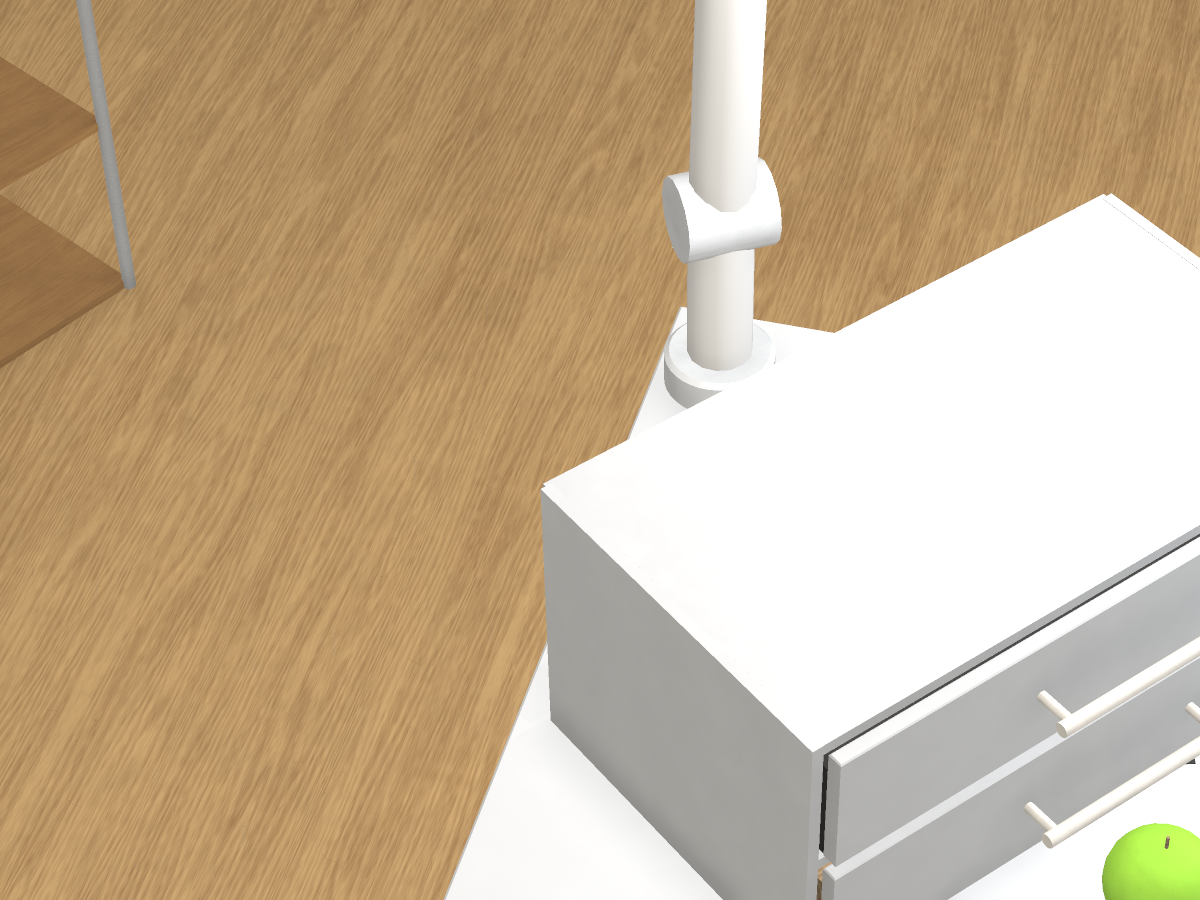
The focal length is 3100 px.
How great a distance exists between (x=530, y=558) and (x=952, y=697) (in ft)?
4.930

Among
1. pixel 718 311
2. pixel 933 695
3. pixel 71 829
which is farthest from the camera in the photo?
pixel 71 829

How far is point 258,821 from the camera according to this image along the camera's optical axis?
10.336ft

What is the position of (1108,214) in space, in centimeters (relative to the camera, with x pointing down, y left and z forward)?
(-17.2, -37.1, 226.1)

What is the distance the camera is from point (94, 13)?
416.5cm

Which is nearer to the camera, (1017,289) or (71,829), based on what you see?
(1017,289)

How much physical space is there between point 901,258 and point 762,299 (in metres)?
0.186

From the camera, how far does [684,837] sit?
2115mm

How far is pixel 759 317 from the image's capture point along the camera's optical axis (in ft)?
12.124

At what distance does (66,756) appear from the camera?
3.218 meters

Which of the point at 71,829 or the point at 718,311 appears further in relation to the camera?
the point at 71,829

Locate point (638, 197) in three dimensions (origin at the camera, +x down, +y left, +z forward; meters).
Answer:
(-0.314, -0.048, 3.862)

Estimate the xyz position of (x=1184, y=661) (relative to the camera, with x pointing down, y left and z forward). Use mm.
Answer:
(138, -381, 2022)

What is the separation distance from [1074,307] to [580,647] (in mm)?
425

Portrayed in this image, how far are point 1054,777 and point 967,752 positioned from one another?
0.391 feet

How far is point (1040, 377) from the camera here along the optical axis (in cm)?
213.6

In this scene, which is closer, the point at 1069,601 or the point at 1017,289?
the point at 1069,601

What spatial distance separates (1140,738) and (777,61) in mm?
2063

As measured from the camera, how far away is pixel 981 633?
6.444ft

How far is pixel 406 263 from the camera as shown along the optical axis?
3779mm

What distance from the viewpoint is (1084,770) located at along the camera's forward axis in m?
2.103

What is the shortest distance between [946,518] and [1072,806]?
236 millimetres

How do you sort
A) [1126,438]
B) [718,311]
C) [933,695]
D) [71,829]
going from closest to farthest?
[933,695]
[1126,438]
[718,311]
[71,829]
